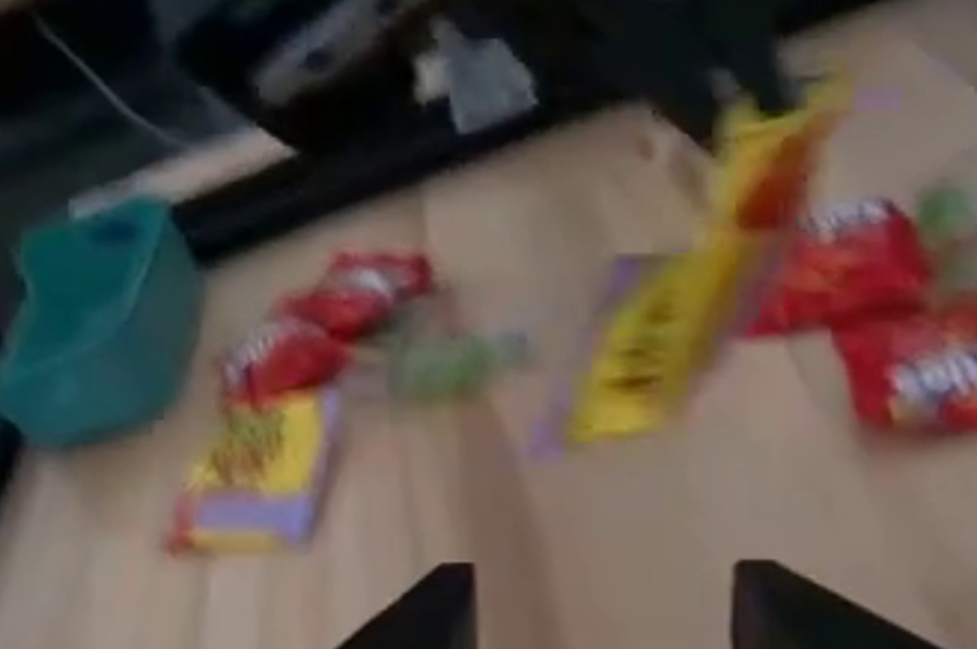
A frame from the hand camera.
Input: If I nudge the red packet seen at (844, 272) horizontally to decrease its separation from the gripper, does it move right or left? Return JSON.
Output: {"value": "left"}
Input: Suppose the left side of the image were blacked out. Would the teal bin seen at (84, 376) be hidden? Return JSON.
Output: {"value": "yes"}
